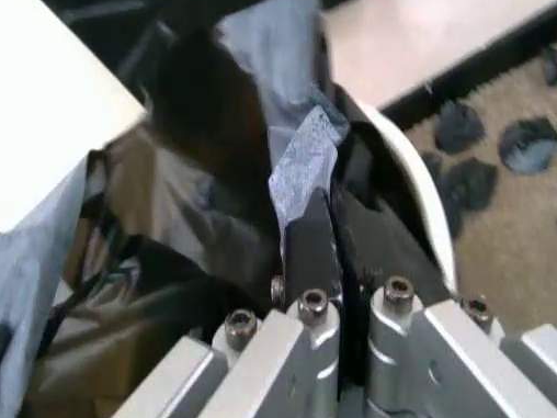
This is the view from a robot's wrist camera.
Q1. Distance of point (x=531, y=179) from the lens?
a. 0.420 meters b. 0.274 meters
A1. a. 0.420 meters

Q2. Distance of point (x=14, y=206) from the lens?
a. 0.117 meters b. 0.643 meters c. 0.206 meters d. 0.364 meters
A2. b. 0.643 meters

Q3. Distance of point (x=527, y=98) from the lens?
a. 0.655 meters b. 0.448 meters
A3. b. 0.448 meters

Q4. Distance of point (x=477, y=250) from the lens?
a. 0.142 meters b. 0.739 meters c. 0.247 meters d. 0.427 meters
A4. d. 0.427 meters

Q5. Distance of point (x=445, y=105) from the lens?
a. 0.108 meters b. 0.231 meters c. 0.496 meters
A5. c. 0.496 meters

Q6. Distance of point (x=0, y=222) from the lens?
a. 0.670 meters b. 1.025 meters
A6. a. 0.670 meters

